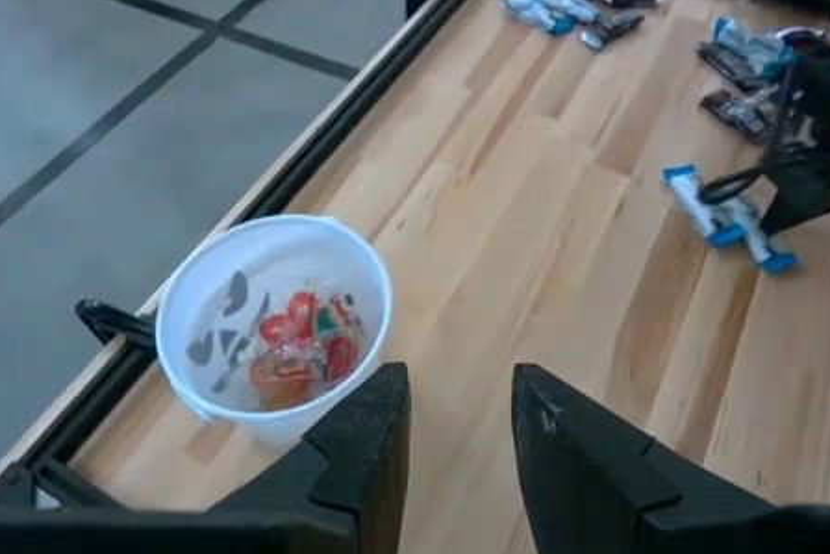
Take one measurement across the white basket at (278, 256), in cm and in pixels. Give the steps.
Actual span ≈ 14.9 cm
Edges: (183, 401), (364, 239)
Span in pixels = √((364 − 183)² + (401 − 239)²) = 243 px
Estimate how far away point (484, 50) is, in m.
0.69
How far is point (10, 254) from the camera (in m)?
1.67
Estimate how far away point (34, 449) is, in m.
0.43
